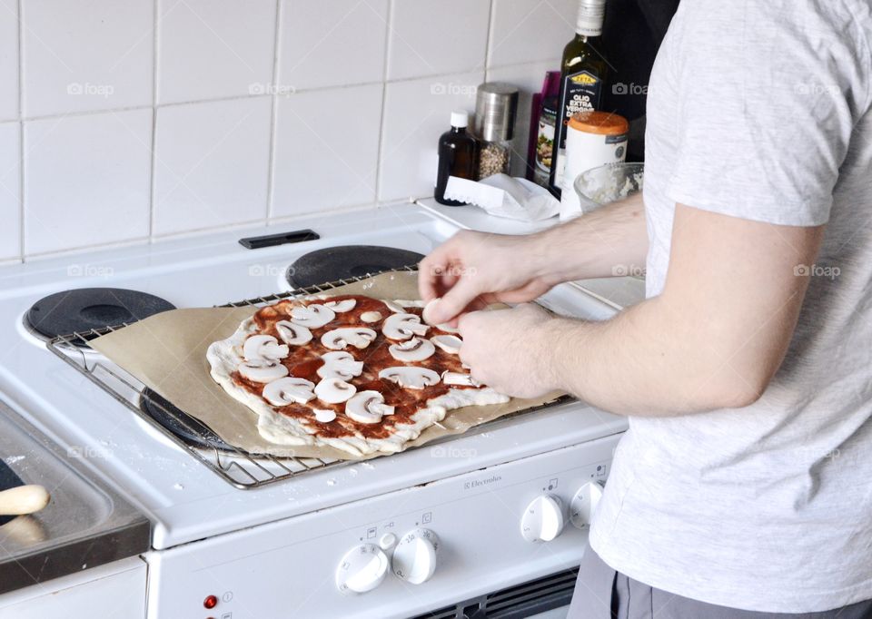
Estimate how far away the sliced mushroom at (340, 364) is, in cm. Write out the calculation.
Edges: (319, 368), (362, 372)
Physical size ≈ 4.6 cm
Apparent size = sqrt((362 - 319)^2 + (372 - 368)^2) = 43 px
Focal length ≈ 2250 px
Distance = focal length * physical size / apparent size = 2250 * 4.6 / 43 = 240.7 cm
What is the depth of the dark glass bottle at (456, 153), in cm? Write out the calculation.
Edges: (462, 111), (454, 206)
Physical size ≈ 11.9 cm
Apparent size = sqrt((462 - 454)^2 + (206 - 111)^2) = 95 px
Distance = focal length * physical size / apparent size = 2250 * 11.9 / 95 = 281.8 cm
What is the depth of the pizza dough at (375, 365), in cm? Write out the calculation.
Edges: (228, 395), (502, 395)
Physical size ≈ 29.0 cm
Apparent size = 502 - 228 = 274 px
Distance = focal length * physical size / apparent size = 2250 * 29.0 / 274 = 238.1 cm
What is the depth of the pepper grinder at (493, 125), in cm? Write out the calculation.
Edges: (498, 82), (489, 176)
Physical size ≈ 12.0 cm
Apparent size = sqrt((498 - 489)^2 + (176 - 82)^2) = 94 px
Distance = focal length * physical size / apparent size = 2250 * 12.0 / 94 = 287.2 cm
